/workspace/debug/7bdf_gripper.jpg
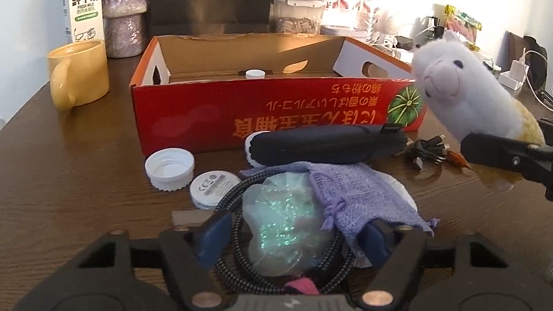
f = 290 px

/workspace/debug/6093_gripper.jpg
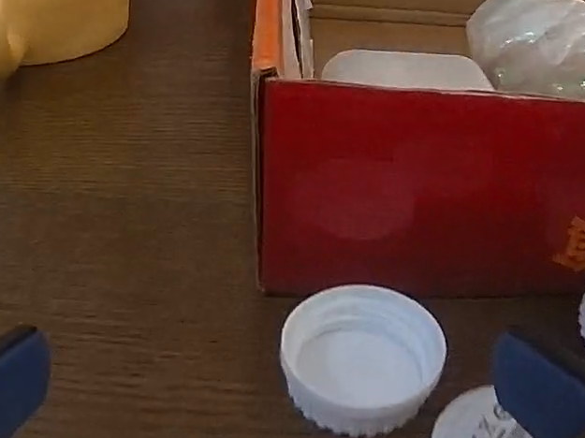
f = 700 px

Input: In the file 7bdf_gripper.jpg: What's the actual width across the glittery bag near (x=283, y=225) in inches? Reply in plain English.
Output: I'd estimate 1.6 in.
